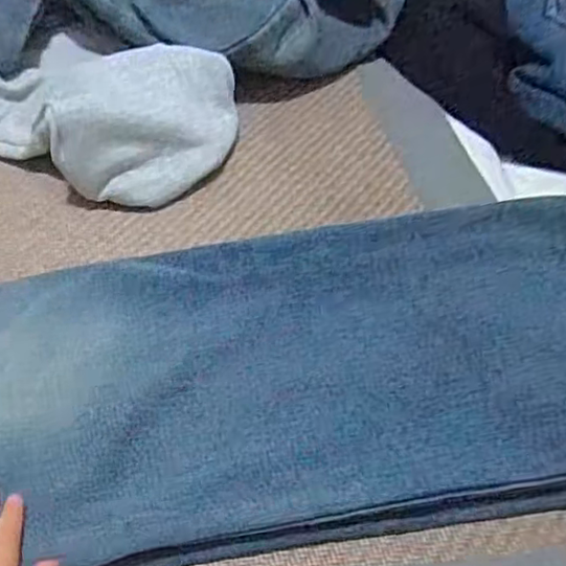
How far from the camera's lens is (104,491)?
1.234 feet

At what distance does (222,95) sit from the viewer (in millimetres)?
642

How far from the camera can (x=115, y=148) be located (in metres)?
0.558

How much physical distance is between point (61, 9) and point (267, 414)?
0.485 metres

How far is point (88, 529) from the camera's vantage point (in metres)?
0.358

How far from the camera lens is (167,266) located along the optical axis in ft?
1.613

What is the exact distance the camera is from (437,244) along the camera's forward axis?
53.7 centimetres

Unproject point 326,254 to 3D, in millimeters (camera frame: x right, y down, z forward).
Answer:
(28, -18, 522)

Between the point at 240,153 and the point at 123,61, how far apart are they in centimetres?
14.5

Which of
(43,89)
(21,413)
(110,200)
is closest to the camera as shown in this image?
(21,413)

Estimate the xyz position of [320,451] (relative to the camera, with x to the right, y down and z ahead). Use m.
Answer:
(0.022, 0.109, 0.415)

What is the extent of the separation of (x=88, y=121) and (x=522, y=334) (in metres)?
0.371

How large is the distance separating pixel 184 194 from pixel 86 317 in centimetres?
17.9

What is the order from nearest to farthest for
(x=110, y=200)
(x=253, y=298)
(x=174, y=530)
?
(x=174, y=530)
(x=253, y=298)
(x=110, y=200)

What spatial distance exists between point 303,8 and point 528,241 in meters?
0.319

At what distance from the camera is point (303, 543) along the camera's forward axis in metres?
0.381

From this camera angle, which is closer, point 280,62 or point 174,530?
point 174,530

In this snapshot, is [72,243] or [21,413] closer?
[21,413]

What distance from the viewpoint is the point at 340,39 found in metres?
0.718

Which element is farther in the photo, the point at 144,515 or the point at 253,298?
the point at 253,298

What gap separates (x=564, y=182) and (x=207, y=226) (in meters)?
0.309

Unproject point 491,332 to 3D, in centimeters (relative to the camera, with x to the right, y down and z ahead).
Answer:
(13.8, 3.9, 49.2)

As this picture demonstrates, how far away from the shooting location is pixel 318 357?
1.543 ft
